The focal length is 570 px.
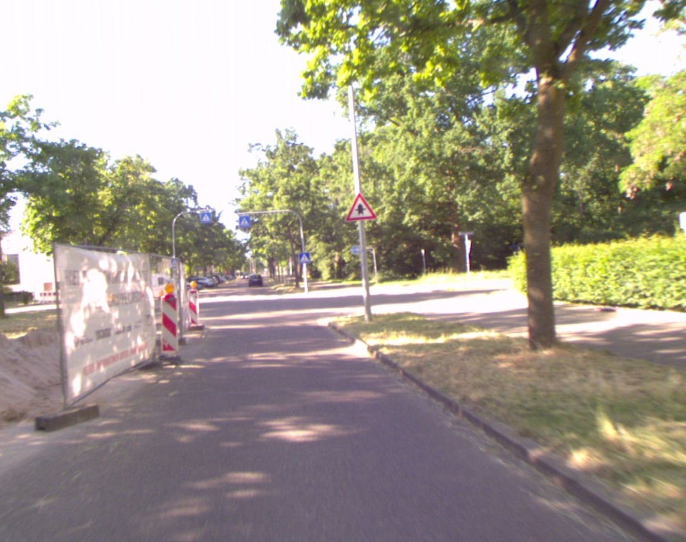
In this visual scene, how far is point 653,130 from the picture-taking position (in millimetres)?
18984

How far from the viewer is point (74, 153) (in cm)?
2726

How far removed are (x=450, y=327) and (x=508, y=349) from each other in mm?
4188

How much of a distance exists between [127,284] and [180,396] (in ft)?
5.99

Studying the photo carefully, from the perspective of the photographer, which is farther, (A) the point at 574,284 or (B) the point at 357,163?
(B) the point at 357,163

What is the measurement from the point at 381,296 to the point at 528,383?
77.6ft

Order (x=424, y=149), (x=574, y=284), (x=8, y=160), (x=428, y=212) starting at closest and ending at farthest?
(x=574, y=284)
(x=8, y=160)
(x=424, y=149)
(x=428, y=212)

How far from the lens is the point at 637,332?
36.3 ft

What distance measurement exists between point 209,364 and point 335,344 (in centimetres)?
353

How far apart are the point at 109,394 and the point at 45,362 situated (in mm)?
1668

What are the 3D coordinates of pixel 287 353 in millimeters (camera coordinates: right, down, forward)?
(-1267, 1732, 11858)

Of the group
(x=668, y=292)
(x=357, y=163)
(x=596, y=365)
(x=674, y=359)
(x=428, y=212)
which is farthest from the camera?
(x=428, y=212)

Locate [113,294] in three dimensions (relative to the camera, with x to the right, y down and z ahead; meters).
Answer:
(-3.19, 0.33, 7.45)

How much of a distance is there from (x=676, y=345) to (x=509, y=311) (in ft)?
23.6

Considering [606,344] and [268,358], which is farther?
[268,358]

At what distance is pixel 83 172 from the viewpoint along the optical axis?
2939 cm

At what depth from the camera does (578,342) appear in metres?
10.5

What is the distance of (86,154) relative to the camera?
27.3 metres

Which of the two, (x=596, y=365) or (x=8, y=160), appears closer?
(x=596, y=365)

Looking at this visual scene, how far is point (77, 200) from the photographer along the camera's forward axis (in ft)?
91.2

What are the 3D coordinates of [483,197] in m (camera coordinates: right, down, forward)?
(8.59, -4.71, 38.19)

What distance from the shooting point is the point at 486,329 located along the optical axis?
523 inches

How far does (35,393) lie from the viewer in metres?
7.77
